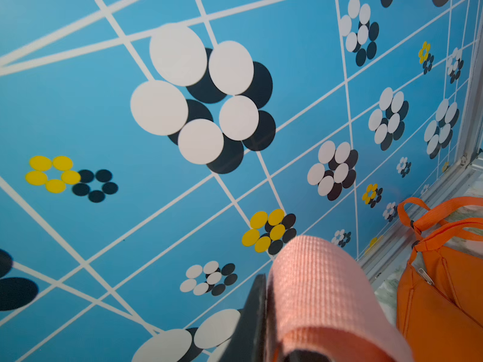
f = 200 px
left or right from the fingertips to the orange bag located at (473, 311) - Right.
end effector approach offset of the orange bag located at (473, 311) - 13.4 cm.
